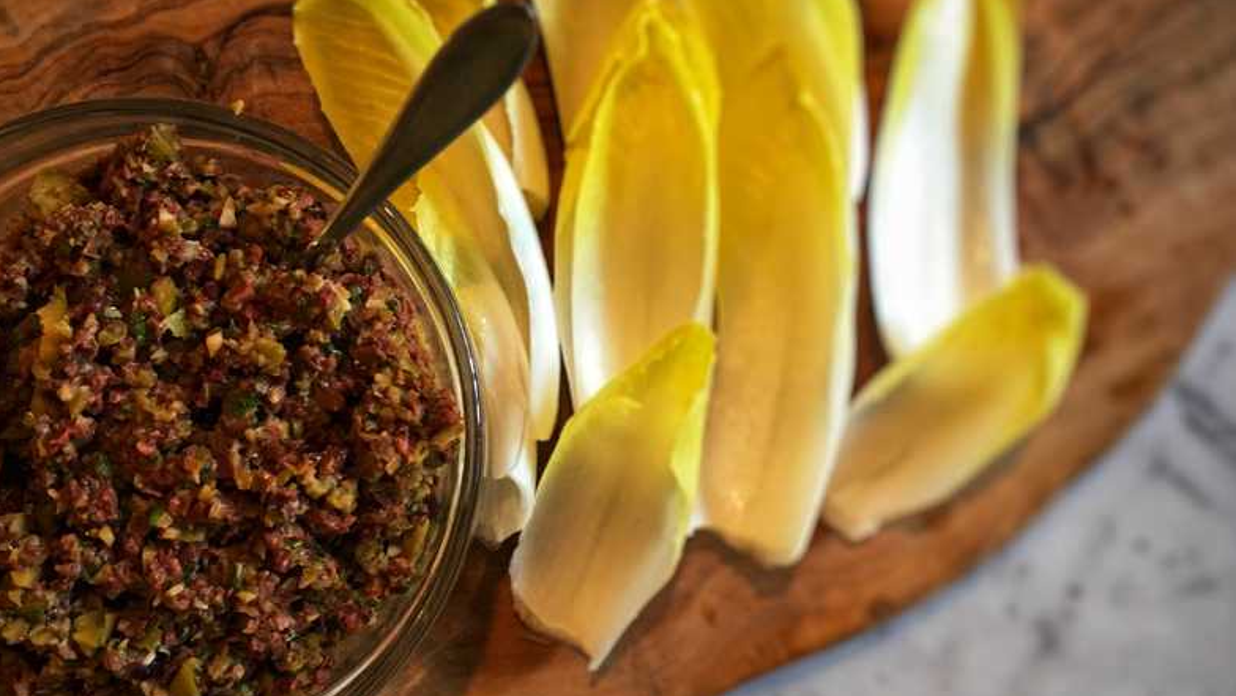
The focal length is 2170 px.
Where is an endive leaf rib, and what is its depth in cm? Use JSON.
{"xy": [776, 316], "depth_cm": 52.8}
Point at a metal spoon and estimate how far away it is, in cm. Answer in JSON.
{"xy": [437, 109], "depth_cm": 45.8}
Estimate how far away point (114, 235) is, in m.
0.457
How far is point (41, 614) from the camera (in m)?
0.437
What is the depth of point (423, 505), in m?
0.468
